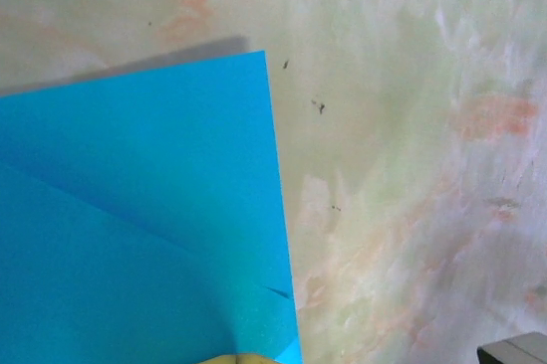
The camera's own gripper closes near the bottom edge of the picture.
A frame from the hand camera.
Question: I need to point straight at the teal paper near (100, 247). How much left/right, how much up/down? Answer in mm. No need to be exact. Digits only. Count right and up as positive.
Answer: -24, 36

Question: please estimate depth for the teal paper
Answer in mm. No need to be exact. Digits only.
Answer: 68

